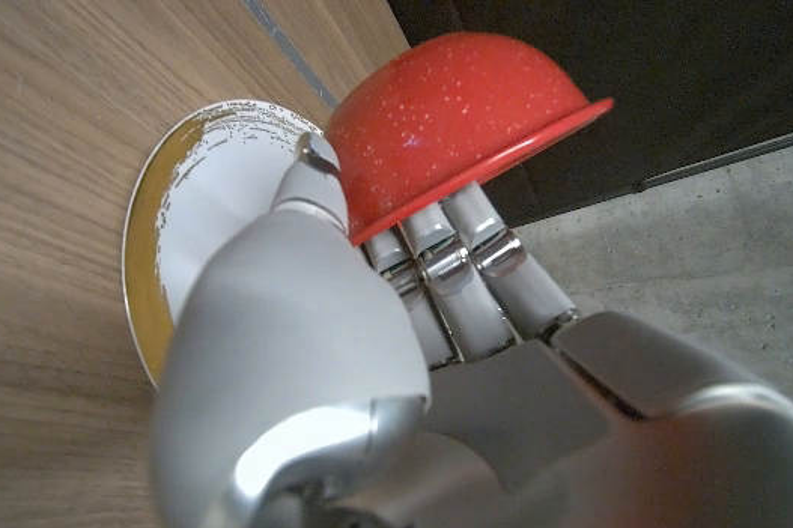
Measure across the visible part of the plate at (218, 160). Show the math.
Real size ≈ 15.9 cm
Edges: (127, 310), (261, 103)
Size in pixels = √((261 - 127)² + (310 - 103)²) = 247 px
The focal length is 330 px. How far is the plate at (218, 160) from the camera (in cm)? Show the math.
Distance = focal length × real size / size in pixels = 330 × 15.9 / 247 = 21.2 cm
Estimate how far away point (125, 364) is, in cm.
17.3
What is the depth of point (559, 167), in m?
0.777
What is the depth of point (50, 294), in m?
0.152
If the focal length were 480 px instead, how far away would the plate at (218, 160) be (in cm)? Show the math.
Distance = focal length × real size / size in pixels = 480 × 15.9 / 247 = 30.9 cm
